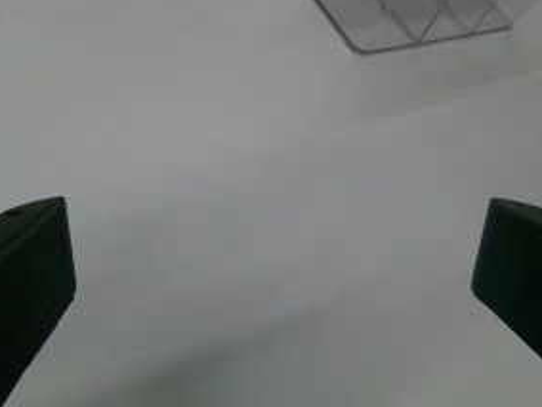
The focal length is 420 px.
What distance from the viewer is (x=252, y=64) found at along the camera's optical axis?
0.210 meters

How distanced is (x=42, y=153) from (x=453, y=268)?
171 mm

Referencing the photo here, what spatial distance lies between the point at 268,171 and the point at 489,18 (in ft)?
0.627

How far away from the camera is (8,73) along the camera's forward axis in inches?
6.82

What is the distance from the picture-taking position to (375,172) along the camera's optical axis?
19.1 cm

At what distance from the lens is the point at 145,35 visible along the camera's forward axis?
0.204 m

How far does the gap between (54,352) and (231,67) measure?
14.8 centimetres

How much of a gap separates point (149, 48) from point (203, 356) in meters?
0.146

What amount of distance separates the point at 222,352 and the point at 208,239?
4.1 centimetres

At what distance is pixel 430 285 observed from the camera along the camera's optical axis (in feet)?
0.548

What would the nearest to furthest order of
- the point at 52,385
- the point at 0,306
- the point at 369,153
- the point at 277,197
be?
1. the point at 0,306
2. the point at 52,385
3. the point at 277,197
4. the point at 369,153

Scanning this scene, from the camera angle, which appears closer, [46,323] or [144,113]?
[46,323]

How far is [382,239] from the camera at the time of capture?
0.568 feet

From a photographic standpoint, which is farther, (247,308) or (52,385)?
(247,308)

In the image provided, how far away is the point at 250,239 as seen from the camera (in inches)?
6.27

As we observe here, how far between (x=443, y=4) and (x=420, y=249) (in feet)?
0.493

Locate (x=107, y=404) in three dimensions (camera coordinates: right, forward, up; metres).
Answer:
(-0.049, 0.120, -0.060)

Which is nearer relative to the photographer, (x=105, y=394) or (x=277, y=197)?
(x=105, y=394)

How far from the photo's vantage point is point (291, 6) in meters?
0.241

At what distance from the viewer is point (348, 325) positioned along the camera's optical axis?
15.1 cm

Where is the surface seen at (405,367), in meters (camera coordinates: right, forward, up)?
(0.047, 0.148, -0.058)

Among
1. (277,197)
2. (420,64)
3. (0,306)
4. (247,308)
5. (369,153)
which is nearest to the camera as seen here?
(0,306)

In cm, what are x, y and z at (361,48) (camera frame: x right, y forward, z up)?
(5.0, 23.3, 8.6)
